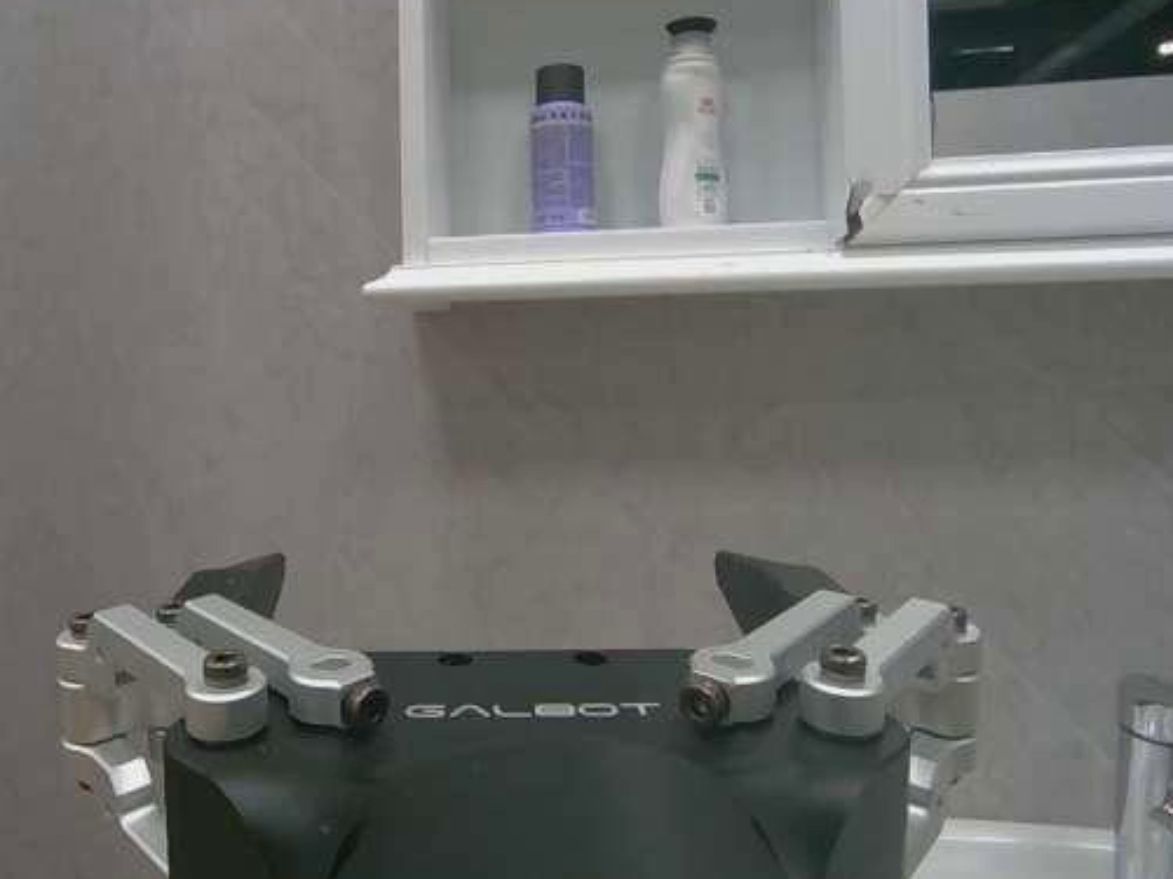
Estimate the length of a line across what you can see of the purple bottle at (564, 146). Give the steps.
Actual size ≈ 4.5 cm
Edges: (528, 148), (594, 146)
Size in pixels = √((594 - 528)² + (148 - 146)²) = 66 px
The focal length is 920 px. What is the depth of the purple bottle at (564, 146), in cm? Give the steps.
Distance = focal length · actual size / size in pixels = 920 · 4.5 / 66 = 62.7 cm
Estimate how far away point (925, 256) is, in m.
0.529
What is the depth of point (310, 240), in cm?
73.0
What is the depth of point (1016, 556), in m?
0.621
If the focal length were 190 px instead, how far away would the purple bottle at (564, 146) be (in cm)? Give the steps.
Distance = focal length · actual size / size in pixels = 190 · 4.5 / 66 = 13.0 cm
